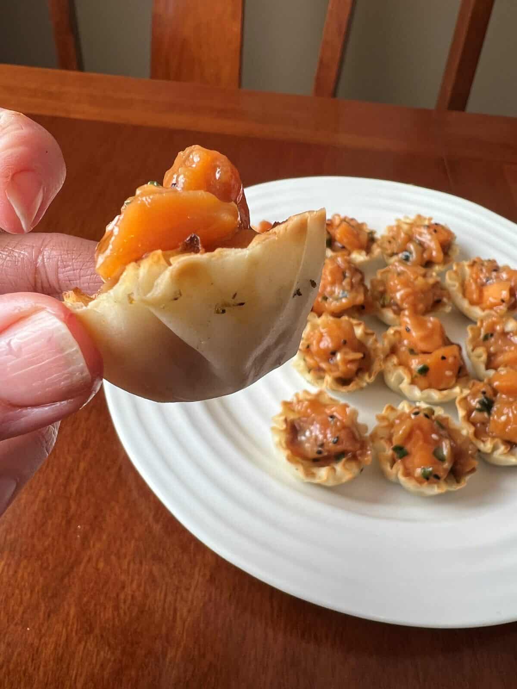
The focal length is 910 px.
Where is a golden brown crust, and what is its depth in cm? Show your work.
Pixel: (207, 314)
Edge pixels: (103, 355), (322, 262)
Apparent span = √((322 − 103)² + (355 − 262)²) = 238 px
Real span ≈ 3.8 cm
Distance = focal length × real span ÷ apparent span = 910 × 3.8 ÷ 238 = 14.5 cm
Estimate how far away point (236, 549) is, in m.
0.20
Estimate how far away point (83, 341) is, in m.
0.14
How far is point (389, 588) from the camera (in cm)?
19.8
